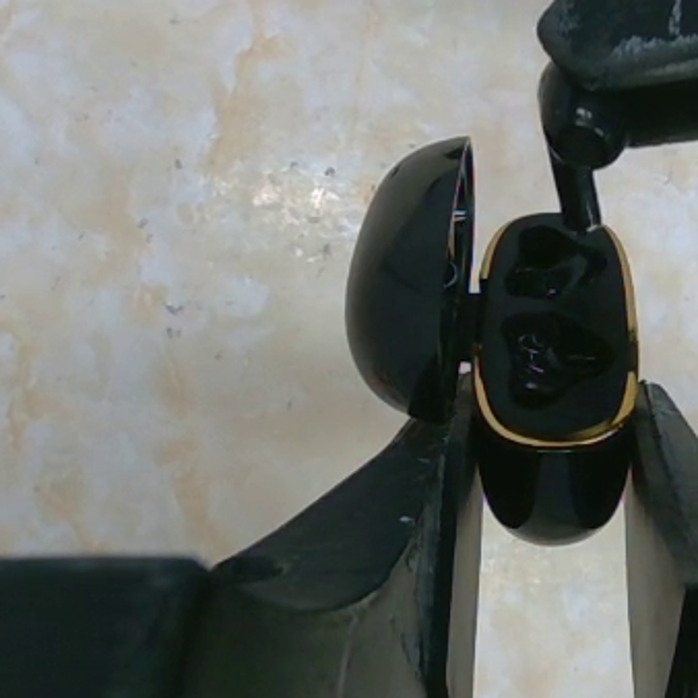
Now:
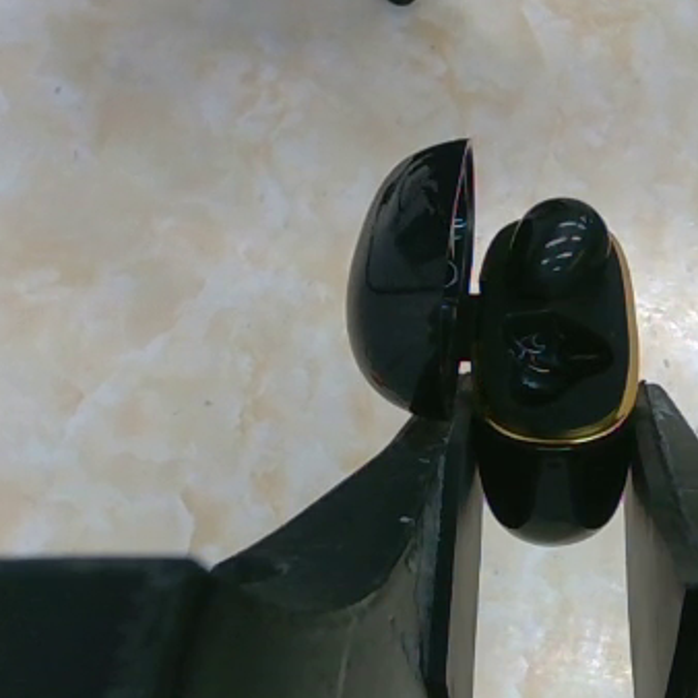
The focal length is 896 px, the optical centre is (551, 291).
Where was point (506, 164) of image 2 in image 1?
[317, 70]
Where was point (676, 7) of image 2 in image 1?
out of view
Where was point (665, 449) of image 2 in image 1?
on the gripper
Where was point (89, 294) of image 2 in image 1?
out of view
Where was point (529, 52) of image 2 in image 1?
out of view
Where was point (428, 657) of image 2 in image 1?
on the gripper
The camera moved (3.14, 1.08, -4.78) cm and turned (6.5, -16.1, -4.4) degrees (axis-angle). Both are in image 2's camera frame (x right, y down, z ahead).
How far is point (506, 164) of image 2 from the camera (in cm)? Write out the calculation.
In image 1: (317, 70)
Lens distortion: small
Corrected for the turn = (317, 70) rotated by (-6.5, 16.1, 4.4) degrees = (589, 174)
Shift in x = 589 - 506 = 83 px
Pixels from centre = 589 - 551 = 38 px
Depth = (focal length · move right - pixels from centre · move ahead) / shift = (896 · 3.14 - 38 · (-4.78)) / 83 = (2813.44 - (-181.64)) / 83 = 2995.08 / 83 = 36.1 cm
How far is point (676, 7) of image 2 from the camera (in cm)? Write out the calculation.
In image 1: out of view, so can't triangulate
Depth ≈ 40.5 cm
